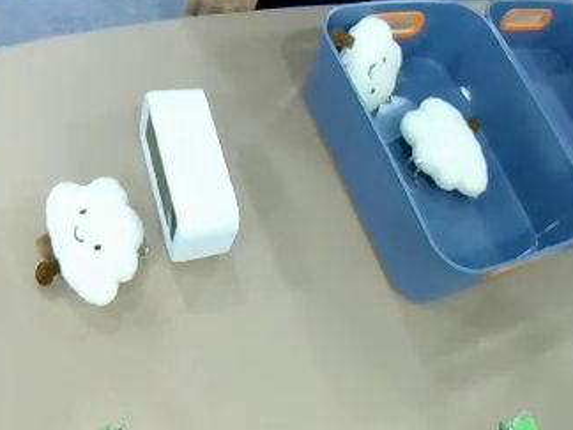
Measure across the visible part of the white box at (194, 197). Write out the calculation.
Real span ≈ 13.6 cm
Edges: (170, 91), (208, 255)
Apparent span = √((208 − 170)² + (255 − 91)²) = 168 px
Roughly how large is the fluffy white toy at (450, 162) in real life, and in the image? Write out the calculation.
Real span ≈ 10.0 cm
Edges: (421, 103), (467, 195)
Apparent span = √((467 − 421)² + (195 − 103)²) = 103 px
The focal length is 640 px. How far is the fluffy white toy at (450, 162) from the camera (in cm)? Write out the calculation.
Distance from the camera = focal length × real span ÷ apparent span = 640 × 10.0 ÷ 103 = 62.1 cm
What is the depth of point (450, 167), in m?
0.589
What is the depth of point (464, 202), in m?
0.630
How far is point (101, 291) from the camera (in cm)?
45.9
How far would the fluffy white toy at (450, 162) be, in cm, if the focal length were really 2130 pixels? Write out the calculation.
Distance from the camera = focal length × real span ÷ apparent span = 2130 × 10.0 ÷ 103 = 206.8 cm
